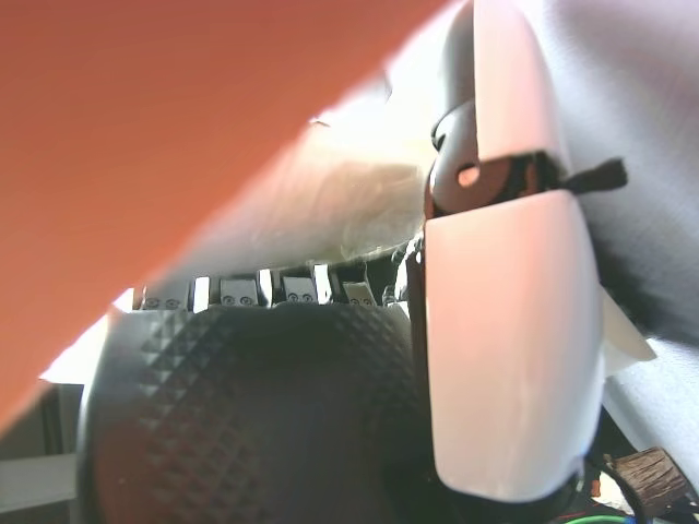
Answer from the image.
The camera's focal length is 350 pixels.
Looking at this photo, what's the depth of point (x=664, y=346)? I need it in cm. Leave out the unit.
14.9
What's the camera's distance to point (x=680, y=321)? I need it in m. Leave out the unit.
0.122
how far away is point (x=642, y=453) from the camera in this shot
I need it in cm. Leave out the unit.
32.6
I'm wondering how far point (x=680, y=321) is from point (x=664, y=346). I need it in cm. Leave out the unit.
3.6
